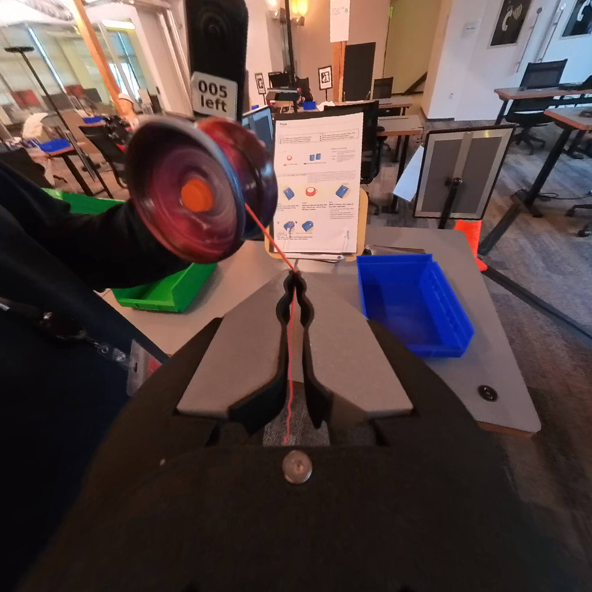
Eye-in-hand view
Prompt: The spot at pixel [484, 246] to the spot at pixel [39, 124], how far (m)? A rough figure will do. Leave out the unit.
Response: 5.84

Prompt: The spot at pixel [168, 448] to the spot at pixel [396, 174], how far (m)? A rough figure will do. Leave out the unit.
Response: 4.25

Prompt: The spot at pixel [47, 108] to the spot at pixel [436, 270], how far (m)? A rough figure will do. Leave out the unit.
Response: 7.12

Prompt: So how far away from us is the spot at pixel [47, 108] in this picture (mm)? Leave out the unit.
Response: 4547

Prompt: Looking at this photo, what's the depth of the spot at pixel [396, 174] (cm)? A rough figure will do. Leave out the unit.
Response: 361

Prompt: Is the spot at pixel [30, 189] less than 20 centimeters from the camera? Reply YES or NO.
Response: NO.

